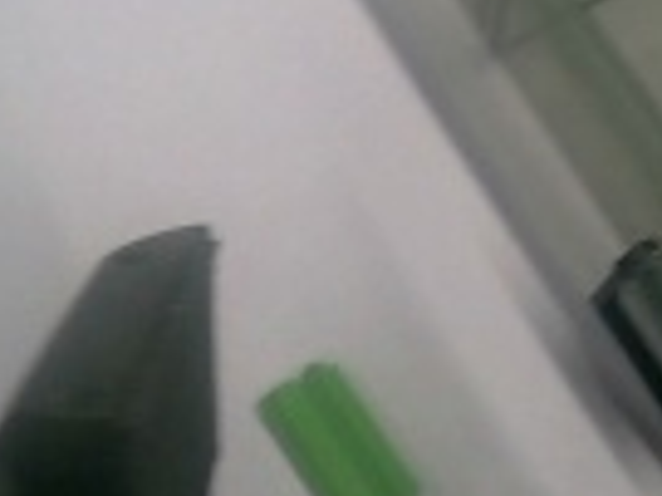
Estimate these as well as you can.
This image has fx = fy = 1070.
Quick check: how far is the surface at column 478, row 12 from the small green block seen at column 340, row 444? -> about 71 millimetres
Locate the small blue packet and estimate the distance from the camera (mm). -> not in frame
